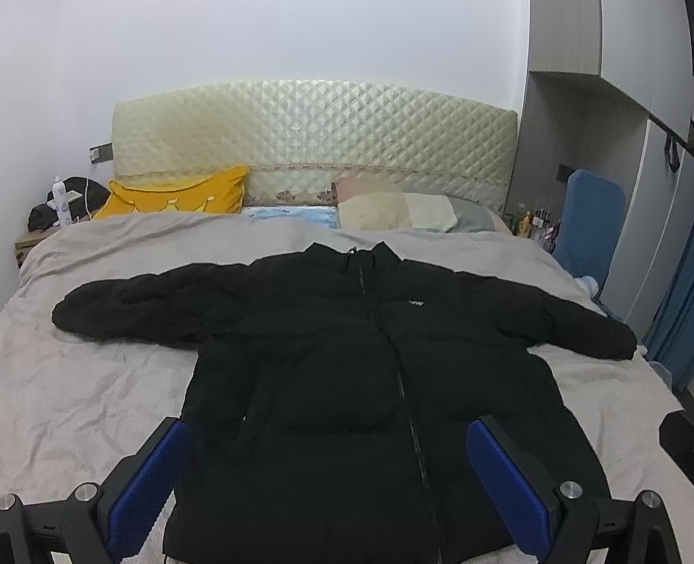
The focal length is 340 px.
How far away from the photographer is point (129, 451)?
1.119 ft

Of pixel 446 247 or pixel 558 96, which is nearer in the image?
pixel 446 247

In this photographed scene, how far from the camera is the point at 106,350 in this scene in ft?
1.66

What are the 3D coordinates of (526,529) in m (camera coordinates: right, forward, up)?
(0.048, 0.058, -0.061)

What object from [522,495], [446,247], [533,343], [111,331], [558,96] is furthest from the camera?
[558,96]

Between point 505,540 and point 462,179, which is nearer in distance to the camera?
point 505,540

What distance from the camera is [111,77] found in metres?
1.03

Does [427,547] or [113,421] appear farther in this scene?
[113,421]

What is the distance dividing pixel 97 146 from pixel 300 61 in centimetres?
104.3

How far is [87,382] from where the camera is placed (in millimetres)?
431

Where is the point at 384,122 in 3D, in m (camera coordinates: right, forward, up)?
(0.155, 1.228, 0.645)

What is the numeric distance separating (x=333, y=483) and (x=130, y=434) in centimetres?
30.8

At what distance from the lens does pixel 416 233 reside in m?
1.05

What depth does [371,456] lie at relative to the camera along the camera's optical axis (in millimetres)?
335

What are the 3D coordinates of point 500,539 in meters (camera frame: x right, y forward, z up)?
(0.175, 0.253, -0.273)

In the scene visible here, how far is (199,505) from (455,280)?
2.180 ft

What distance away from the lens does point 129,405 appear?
41.2 centimetres

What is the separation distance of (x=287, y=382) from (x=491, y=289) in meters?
0.51

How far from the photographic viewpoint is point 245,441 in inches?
13.54

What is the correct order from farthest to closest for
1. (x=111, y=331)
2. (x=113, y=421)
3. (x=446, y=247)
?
(x=446, y=247) > (x=111, y=331) > (x=113, y=421)

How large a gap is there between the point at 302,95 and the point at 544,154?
1.13 m

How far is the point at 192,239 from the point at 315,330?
1.972 ft

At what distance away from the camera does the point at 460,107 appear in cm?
120.4
